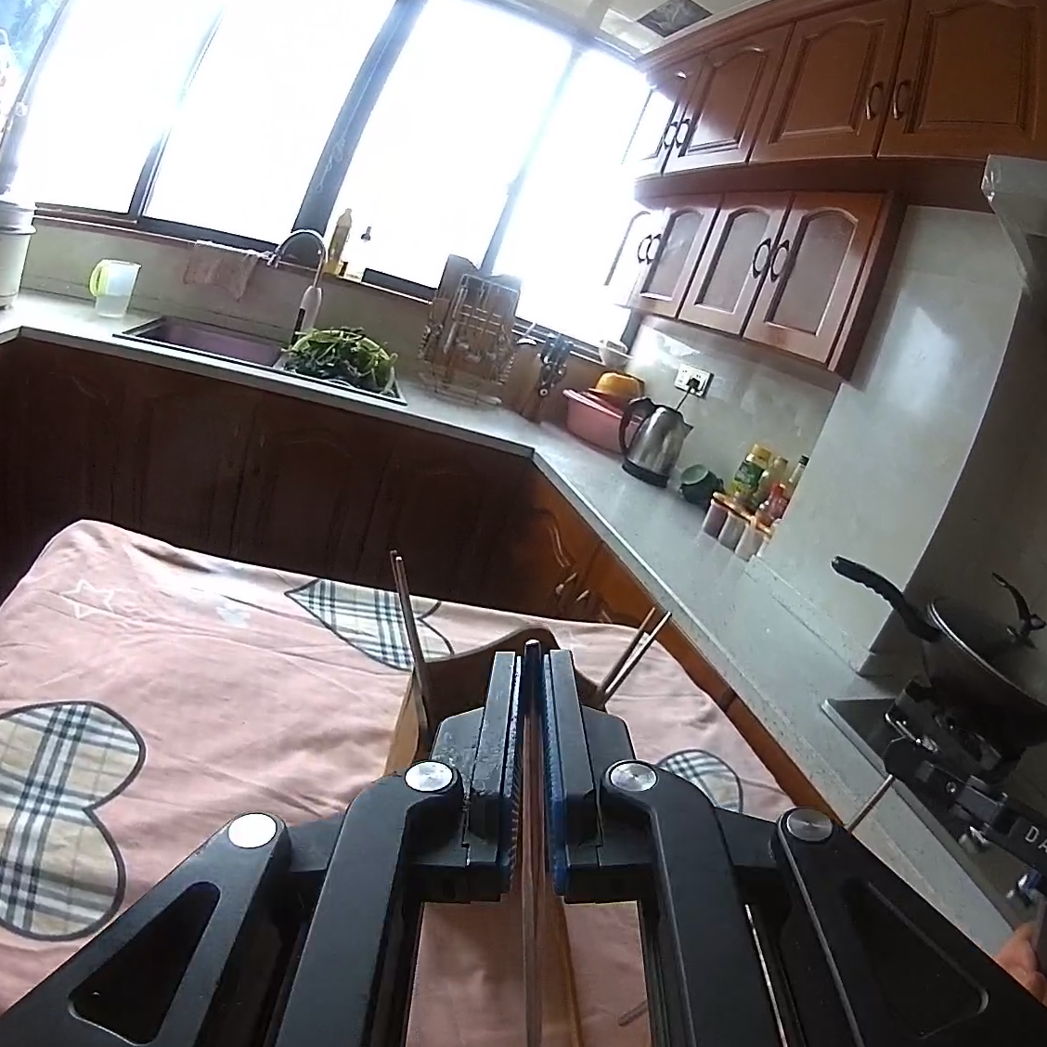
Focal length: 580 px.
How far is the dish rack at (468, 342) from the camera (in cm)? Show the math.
True span ≈ 28.8 cm
Edge pixels: (427, 325), (514, 347)
Span in the image = sqrt((514 - 427)^2 + (347 - 325)^2) = 90 px
Distance = focal length * true span / span in the image = 580 * 28.8 / 90 = 185.6 cm
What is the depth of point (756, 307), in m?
1.205
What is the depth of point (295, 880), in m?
0.061
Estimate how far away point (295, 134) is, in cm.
160.0
